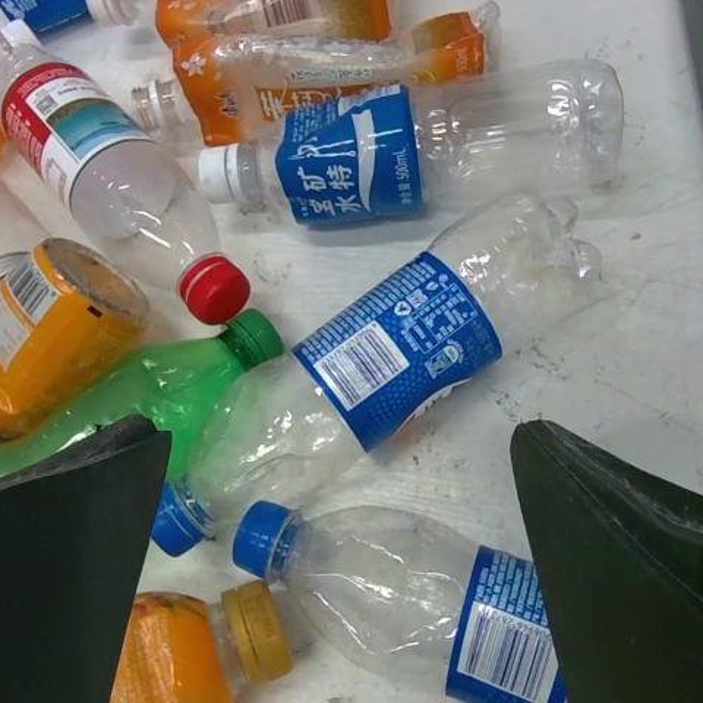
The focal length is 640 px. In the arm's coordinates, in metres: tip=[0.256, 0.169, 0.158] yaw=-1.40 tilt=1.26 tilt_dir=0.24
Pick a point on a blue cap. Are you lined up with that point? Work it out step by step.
Blue cap: at (257, 549)
Where the gripper would land if lowered straight down: (399, 509)
Gap right in the image ≈ -0.056 m
Gap up in the image ≈ -0.018 m
Image right, in the arm's axes = (cos(yaw), sin(yaw)) = (cos(-1.40), sin(-1.40)) = (0.170, -0.985)
Image up, in the arm's axes = (-sin(yaw), cos(yaw)) = (0.985, 0.170)
Move = gap right × image right + gap up × image up = -0.056 × (0.170, -0.985) + (-0.018) × (0.985, 0.170) = (-0.027, 0.052) m
Target = tip + move = (0.256, 0.169) + (-0.027, 0.052) = (0.229, 0.221) m
Length of the move = √((-0.027)² + 0.052²) = 0.059 m
Lined up (within 0.02 m)? 0.059 ≥ 0.02, so no
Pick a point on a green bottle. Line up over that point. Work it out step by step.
Green bottle: at (166, 384)
Where the gripper would land if lowered straight down: (399, 509)
Gap right in the image ≈ -0.100 m
Gap up in the image ≈ 0.053 m
Image right, in the arm's axes = (cos(yaw), sin(yaw)) = (cos(-1.40), sin(-1.40)) = (0.170, -0.985)
Image up, in the arm's axes = (-sin(yaw), cos(yaw)) = (0.985, 0.170)
Move = gap right × image right + gap up × image up = -0.100 × (0.170, -0.985) + 0.053 × (0.985, 0.170) = (0.035, 0.108) m
Target = tip + move = (0.256, 0.169) + (0.035, 0.108) = (0.291, 0.277) m
Length of the move = √(0.035² + 0.108²) = 0.114 m
Lined up before the move (within 0.02 m)? 0.114 ≥ 0.02, so no
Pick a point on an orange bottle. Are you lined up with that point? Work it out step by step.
Orange bottle: at (54, 322)
Where the gripper would land if lowered straight down: (399, 509)
Gap right in the image ≈ -0.147 m
Gap up in the image ≈ 0.077 m
Image right, in the arm's axes = (cos(yaw), sin(yaw)) = (cos(-1.40), sin(-1.40)) = (0.170, -0.985)
Image up, in the arm's axes = (-sin(yaw), cos(yaw)) = (0.985, 0.170)
Move = gap right × image right + gap up × image up = -0.147 × (0.170, -0.985) + 0.077 × (0.985, 0.170) = (0.051, 0.158) m
Target = tip + move = (0.256, 0.169) + (0.051, 0.158) = (0.307, 0.327) m
Length of the move = √(0.051² + 0.158²) = 0.166 m
Lined up (within 0.02 m)? 0.166 ≥ 0.02, so no
